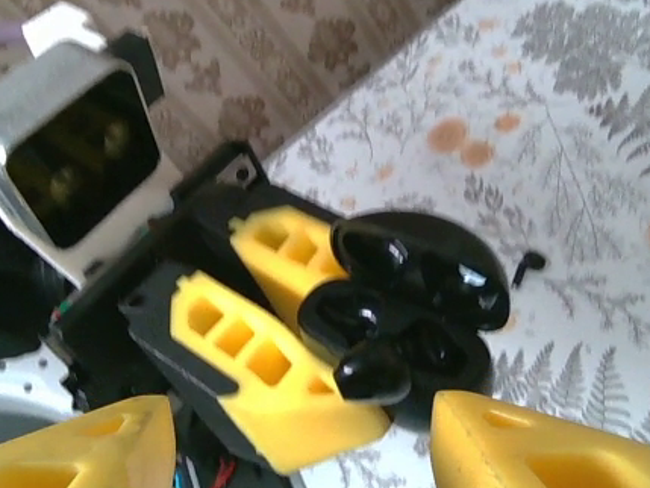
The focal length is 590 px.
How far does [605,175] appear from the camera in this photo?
459mm

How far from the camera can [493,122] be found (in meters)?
0.539

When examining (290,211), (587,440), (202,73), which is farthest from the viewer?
(202,73)

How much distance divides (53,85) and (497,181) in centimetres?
42.6

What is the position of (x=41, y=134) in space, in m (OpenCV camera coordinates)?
(-0.065, -0.025, 0.131)

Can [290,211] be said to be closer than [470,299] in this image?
No

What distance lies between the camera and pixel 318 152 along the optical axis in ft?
2.095

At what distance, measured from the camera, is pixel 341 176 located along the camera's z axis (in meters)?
0.602

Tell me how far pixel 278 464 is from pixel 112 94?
0.338 ft

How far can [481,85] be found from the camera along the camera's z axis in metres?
0.567

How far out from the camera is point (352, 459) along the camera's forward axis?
0.451 m

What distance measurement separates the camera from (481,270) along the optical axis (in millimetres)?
130

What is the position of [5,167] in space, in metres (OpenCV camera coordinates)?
(-0.071, -0.017, 0.127)

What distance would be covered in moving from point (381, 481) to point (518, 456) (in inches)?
15.25

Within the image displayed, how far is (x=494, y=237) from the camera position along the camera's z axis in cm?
48.2

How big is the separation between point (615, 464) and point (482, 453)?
0.015 metres

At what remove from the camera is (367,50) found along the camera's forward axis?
2.369ft

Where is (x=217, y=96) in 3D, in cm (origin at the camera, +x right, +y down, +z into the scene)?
(-12.6, -17.3, 67.6)

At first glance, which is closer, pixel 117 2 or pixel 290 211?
pixel 290 211

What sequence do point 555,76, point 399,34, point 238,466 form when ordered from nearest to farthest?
point 238,466 → point 555,76 → point 399,34

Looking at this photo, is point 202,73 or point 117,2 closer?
point 117,2

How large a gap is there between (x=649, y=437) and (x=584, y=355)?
0.060 m

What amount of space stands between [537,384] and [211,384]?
320 millimetres
